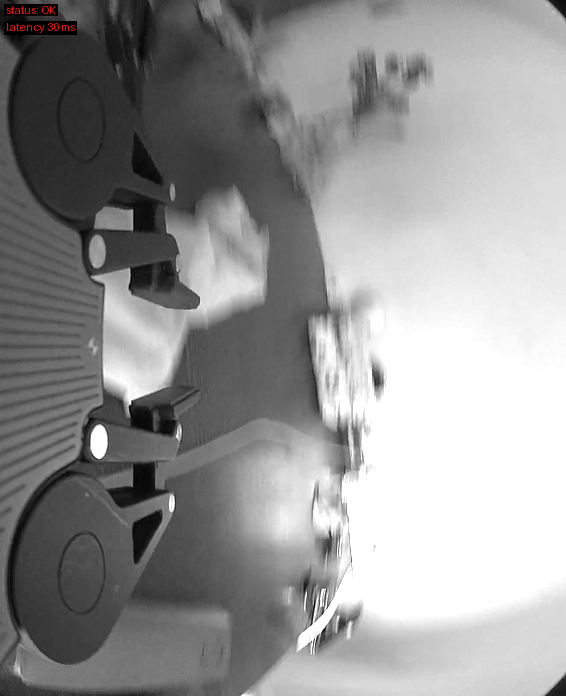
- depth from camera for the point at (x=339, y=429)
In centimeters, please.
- 60.6 centimeters.
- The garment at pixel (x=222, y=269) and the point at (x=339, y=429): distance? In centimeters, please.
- 41.7 centimeters.
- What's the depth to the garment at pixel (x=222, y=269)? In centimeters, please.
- 30.8 centimeters.
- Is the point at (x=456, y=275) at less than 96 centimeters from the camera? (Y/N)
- Y.
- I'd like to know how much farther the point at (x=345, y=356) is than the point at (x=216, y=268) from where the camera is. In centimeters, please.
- 23.3 centimeters.
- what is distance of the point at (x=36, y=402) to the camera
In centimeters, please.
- 4.1 centimeters.
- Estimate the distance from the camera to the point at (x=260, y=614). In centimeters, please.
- 24.4 centimeters.
